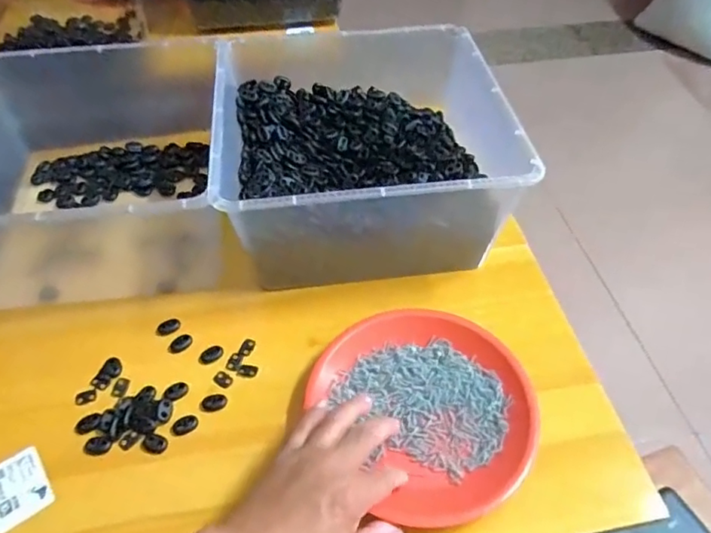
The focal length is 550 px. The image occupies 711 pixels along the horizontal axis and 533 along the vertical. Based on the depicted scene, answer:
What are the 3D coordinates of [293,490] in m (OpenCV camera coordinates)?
(-0.043, 0.154, 0.379)

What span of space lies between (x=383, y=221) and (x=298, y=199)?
11.1 cm

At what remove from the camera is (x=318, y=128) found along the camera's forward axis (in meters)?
0.695

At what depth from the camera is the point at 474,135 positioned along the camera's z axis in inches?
25.70

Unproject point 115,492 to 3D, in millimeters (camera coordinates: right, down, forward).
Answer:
(-199, 188, 457)

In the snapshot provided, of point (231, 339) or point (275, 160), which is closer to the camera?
point (231, 339)

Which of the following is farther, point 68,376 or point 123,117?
point 123,117

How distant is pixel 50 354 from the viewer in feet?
1.757

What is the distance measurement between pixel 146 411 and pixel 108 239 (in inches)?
8.46

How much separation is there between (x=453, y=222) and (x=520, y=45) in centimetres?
168.5

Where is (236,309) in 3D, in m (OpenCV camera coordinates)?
(-0.124, 0.045, 0.578)

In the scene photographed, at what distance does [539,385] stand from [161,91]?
922mm

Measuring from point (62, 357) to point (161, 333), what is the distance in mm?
93

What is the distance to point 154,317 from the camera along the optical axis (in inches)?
22.44

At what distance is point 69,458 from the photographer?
0.474 metres

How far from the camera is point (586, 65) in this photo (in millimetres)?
1922

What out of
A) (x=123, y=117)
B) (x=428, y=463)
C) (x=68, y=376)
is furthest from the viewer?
(x=123, y=117)

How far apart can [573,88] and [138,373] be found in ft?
6.356

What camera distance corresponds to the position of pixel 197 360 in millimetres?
533

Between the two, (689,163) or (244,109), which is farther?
(689,163)

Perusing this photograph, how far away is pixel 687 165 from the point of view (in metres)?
2.071

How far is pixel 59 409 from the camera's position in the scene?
1.655 feet

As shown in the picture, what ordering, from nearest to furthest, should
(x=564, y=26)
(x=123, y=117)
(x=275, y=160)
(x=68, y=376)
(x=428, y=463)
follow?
(x=428, y=463), (x=68, y=376), (x=275, y=160), (x=123, y=117), (x=564, y=26)
